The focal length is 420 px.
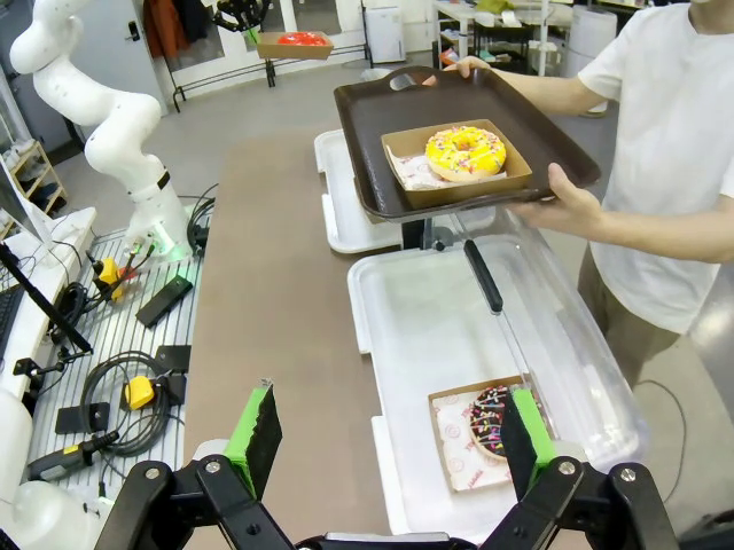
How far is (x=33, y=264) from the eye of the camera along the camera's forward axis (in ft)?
3.198

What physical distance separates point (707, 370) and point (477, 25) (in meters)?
2.587

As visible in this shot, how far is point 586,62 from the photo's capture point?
2.532m

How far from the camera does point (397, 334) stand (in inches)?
23.37

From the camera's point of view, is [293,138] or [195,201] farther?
[195,201]

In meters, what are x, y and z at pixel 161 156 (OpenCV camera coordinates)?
(-1.630, -1.013, 2.910)

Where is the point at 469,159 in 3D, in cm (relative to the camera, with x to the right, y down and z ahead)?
(13.0, -15.8, 49.9)

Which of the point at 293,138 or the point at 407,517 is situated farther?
the point at 293,138

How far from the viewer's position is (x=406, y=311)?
619 mm

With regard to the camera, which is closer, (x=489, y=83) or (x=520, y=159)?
(x=520, y=159)

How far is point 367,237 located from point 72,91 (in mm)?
732

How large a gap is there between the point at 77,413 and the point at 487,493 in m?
0.798

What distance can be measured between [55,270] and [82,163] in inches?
126.76

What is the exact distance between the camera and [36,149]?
8.299 ft

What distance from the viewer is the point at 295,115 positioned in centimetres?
301.8

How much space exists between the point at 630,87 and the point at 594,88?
4.02 inches

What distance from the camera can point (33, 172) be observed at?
257.2 cm

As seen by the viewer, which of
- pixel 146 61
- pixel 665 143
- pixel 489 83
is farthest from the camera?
pixel 146 61

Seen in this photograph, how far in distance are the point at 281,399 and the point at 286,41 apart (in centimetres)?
62.2

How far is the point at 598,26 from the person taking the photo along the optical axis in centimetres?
228.8

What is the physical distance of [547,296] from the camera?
1.940 ft

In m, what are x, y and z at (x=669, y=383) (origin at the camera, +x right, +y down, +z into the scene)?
(1.166, 0.382, 1.271)

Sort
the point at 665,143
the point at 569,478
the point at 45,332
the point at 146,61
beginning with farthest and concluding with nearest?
the point at 146,61
the point at 45,332
the point at 665,143
the point at 569,478
